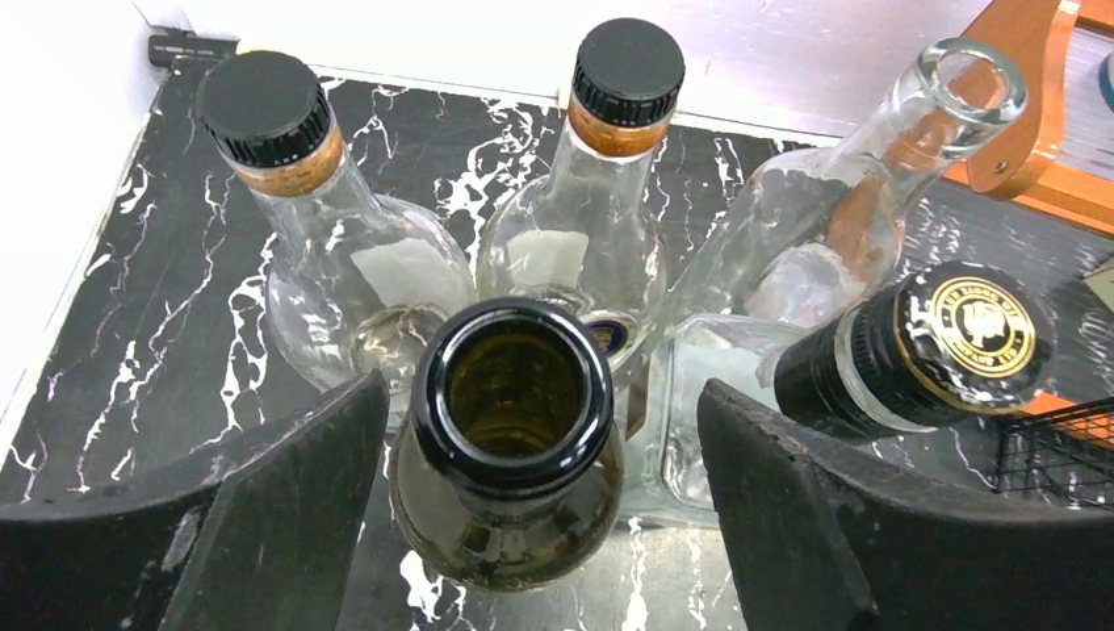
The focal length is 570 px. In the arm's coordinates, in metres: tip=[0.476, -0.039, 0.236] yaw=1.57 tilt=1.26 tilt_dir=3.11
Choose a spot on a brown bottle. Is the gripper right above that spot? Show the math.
Brown bottle: at (516, 314)
Spot straight below the gripper: (537, 388)
Gap right in the picture ≈ -0.008 m
Gap up in the picture ≈ -0.003 m
Picture right, in the arm's axes = (cos(yaw), sin(yaw)) = (cos(1.57), sin(1.57)) = (0.001, 1.000)
Picture up, in the arm's axes = (-sin(yaw), cos(yaw)) = (-1.000, 0.001)
Move = gap right · picture right + gap up · picture up = -0.008 · (0.001, 1.000) + (-0.003) · (-1.000, 0.001) = (0.003, -0.008) m
New position = tip + move = (0.476, -0.039) + (0.003, -0.008) = (0.479, -0.047) m
Distance to move = √(0.003² + (-0.008)²) = 0.009 m
Lined up (within 0.02 m)? 0.009 < 0.02, so yes
